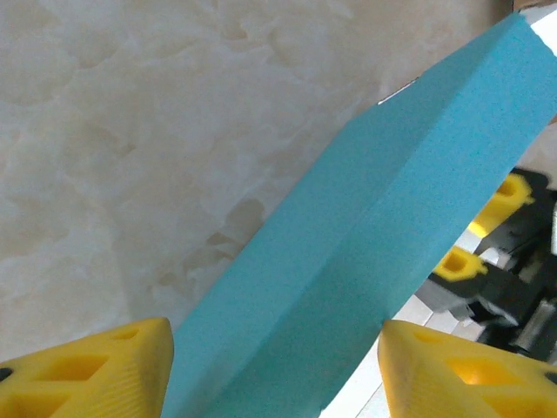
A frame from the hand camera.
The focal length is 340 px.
Depth of the spot at pixel (72, 64) from the viewer?
Answer:
In camera coordinates, the spot at pixel (72, 64) has a depth of 16.5 cm.
What is the distance between the camera and the teal wall at (365, 226)?
Answer:
The camera sees the teal wall at (365, 226) at a depth of 8.5 cm.
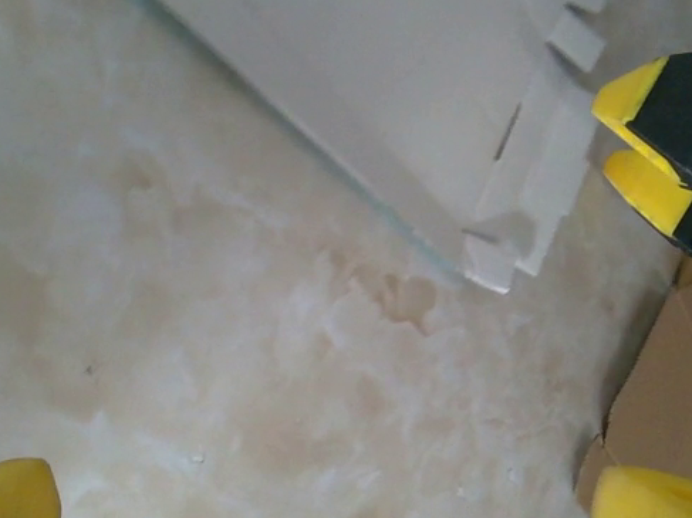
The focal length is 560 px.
Depth of the flat paper box at (370, 68) from the viewer?
Answer:
In camera coordinates, the flat paper box at (370, 68) has a depth of 25.4 cm.
What is the distance between the camera and the spot at pixel (249, 216)?
Answer:
The camera sees the spot at pixel (249, 216) at a depth of 21.9 cm.
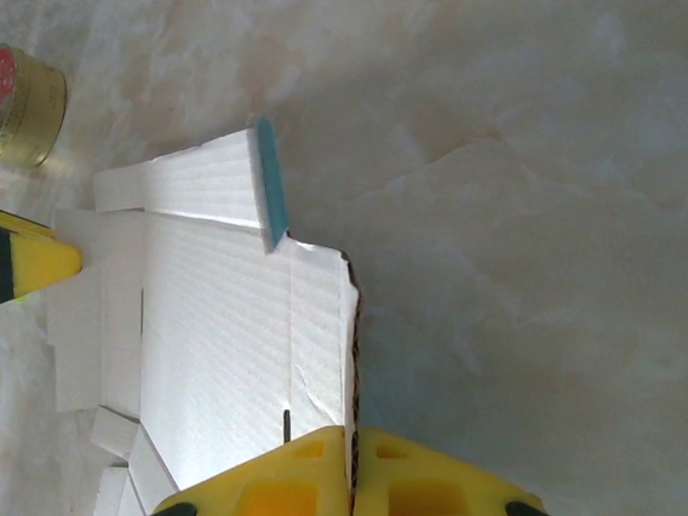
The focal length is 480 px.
Depth of the spot at pixel (594, 227) from the viewer?
Answer:
In camera coordinates, the spot at pixel (594, 227) has a depth of 16.8 cm.
What is the distance between the camera and the spot at pixel (414, 410)?
Answer:
The camera sees the spot at pixel (414, 410) at a depth of 19.4 cm.
